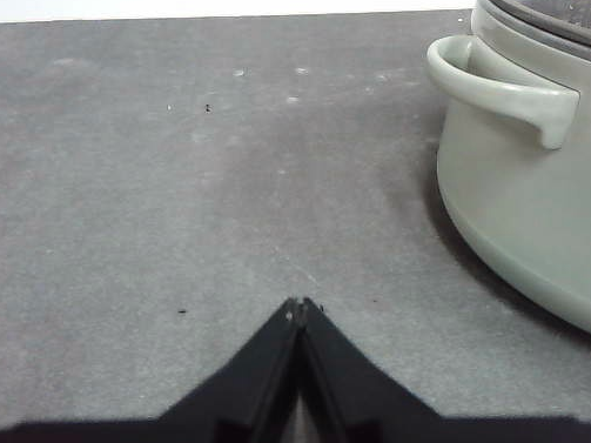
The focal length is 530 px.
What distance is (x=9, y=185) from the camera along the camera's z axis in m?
0.371

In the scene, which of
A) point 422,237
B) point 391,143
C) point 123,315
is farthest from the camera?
point 391,143

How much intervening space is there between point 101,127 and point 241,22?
0.308 m

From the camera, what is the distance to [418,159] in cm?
39.8

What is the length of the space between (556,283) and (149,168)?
27.6 centimetres

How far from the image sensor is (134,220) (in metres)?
0.337

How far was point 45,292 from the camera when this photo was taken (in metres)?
0.286

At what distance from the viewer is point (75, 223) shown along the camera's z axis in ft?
1.095

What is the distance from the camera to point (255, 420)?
0.257 feet

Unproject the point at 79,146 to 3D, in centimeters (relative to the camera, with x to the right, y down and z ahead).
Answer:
(-16.8, -5.9, 41.6)

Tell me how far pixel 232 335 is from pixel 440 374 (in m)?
0.099

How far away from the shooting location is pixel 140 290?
286 mm

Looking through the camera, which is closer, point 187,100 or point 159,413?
point 159,413

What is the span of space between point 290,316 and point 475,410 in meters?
0.146

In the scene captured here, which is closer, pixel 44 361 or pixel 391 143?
pixel 44 361

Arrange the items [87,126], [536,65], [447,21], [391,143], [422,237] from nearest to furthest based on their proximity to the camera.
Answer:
1. [536,65]
2. [422,237]
3. [391,143]
4. [87,126]
5. [447,21]

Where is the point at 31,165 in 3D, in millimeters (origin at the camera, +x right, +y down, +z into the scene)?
(-193, -41, 392)

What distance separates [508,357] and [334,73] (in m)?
0.361

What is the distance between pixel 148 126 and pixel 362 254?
9.14 inches

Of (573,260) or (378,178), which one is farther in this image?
(378,178)

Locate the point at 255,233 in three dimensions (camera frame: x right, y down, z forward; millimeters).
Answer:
(-24, 7, 326)

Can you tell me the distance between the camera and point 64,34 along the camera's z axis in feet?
2.110

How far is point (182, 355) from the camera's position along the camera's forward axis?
251 millimetres
